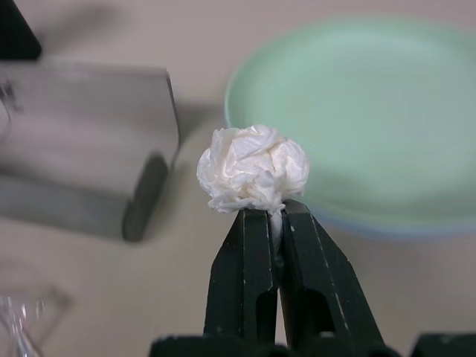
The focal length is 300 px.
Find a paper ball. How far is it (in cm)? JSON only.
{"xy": [252, 169], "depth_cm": 8.4}
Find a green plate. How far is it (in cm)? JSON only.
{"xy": [371, 111], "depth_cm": 19.5}
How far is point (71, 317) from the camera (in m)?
0.150
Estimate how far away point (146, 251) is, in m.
0.164
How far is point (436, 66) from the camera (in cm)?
20.3
